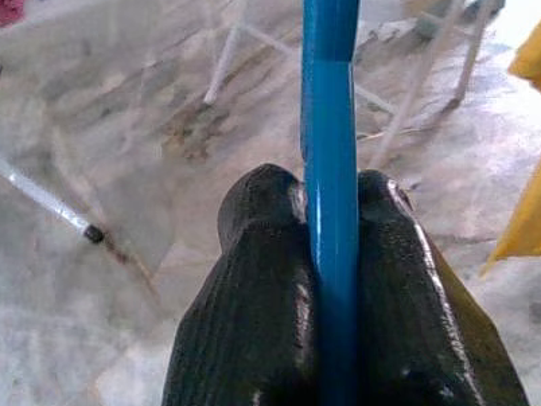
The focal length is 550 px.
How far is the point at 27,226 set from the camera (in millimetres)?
978

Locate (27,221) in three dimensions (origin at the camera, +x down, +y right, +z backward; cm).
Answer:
(3.2, -43.8, -98.6)

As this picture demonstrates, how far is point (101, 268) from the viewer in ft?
3.041

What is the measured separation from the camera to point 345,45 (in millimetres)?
82

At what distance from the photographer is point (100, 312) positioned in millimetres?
879

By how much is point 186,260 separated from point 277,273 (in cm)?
89.0

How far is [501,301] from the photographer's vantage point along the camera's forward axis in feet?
2.944

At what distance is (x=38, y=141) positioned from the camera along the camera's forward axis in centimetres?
111.3

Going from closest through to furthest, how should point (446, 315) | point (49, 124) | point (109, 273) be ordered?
point (446, 315)
point (109, 273)
point (49, 124)

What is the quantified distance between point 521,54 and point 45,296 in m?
0.775

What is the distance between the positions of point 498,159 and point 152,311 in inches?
28.99

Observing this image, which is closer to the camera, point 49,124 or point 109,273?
point 109,273

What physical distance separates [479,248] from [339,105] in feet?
3.147

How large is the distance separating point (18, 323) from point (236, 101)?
24.30 inches

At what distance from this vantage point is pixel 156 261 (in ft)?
3.074

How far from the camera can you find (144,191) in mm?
1031

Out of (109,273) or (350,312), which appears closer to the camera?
(350,312)

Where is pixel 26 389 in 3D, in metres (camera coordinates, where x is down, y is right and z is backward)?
(0.269, -0.354, -0.804)

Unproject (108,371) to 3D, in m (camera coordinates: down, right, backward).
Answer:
(0.249, -0.240, -0.821)

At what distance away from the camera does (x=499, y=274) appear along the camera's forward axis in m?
0.929

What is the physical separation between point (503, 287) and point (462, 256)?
8.2 centimetres

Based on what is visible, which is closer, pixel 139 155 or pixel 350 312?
pixel 350 312

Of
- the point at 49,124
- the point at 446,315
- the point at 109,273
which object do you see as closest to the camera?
the point at 446,315
